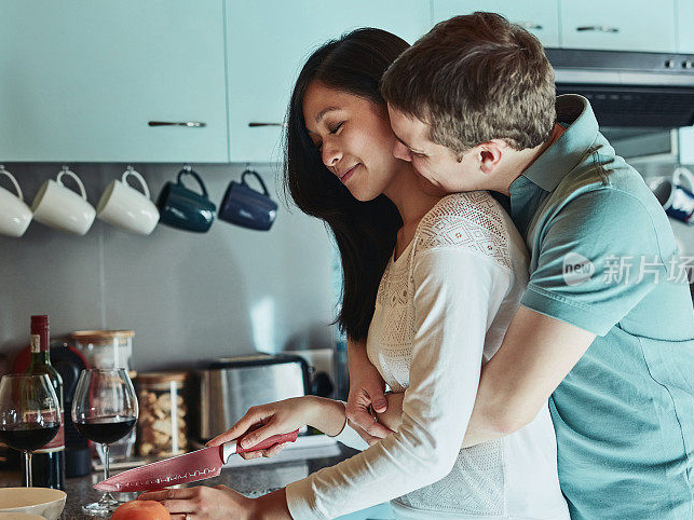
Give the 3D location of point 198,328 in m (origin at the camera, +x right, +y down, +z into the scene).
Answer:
(-0.40, 0.18, 2.43)

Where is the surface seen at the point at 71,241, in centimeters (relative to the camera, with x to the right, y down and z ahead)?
(-70, -5, 232)

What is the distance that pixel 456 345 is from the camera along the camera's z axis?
39.0 inches

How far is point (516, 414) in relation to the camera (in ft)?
3.34

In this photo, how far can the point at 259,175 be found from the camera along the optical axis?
8.05 feet

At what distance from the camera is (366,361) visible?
1374mm

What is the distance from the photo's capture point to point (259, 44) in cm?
213

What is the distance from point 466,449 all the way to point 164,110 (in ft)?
4.07

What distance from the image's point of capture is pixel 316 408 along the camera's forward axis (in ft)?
4.24

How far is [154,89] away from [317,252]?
2.33 ft

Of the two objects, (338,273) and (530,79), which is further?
(338,273)

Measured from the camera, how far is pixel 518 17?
7.53ft

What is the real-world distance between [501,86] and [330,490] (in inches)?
19.5

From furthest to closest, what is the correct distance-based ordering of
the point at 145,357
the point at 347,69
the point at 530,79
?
the point at 145,357, the point at 347,69, the point at 530,79

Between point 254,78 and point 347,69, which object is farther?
point 254,78

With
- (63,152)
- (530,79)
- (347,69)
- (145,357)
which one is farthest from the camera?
(145,357)

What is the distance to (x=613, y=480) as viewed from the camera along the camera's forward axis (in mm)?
1110

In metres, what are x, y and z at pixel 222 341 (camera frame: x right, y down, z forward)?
(-0.34, 0.22, 2.46)

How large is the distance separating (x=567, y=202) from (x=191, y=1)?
1.34 meters

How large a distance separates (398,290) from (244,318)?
137 cm

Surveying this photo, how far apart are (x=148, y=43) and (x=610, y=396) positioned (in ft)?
4.60

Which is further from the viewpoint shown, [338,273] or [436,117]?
[338,273]

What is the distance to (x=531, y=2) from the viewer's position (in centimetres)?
231
